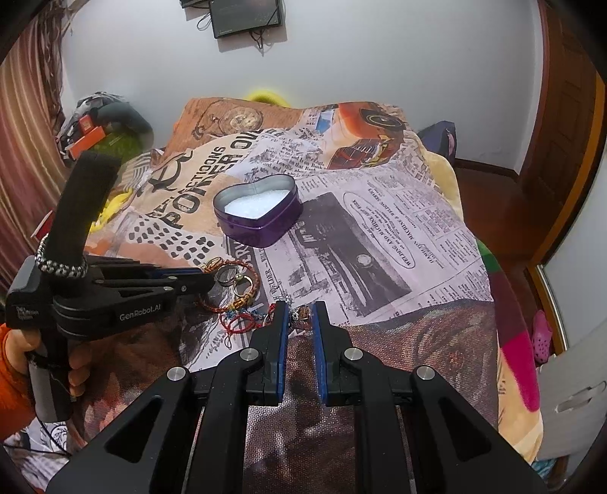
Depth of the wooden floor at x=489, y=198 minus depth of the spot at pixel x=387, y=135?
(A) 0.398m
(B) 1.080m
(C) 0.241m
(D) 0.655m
(D) 0.655m
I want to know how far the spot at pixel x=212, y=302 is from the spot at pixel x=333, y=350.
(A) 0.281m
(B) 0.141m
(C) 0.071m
(B) 0.141m
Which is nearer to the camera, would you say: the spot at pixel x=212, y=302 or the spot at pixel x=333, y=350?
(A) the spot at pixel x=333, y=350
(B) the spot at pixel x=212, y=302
(A) the spot at pixel x=333, y=350
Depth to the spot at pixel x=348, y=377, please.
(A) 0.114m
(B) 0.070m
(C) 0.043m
(B) 0.070m
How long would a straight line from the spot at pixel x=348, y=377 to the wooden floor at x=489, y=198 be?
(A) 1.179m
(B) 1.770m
(B) 1.770m
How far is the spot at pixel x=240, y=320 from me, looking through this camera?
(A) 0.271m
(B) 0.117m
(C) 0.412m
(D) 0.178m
(D) 0.178m
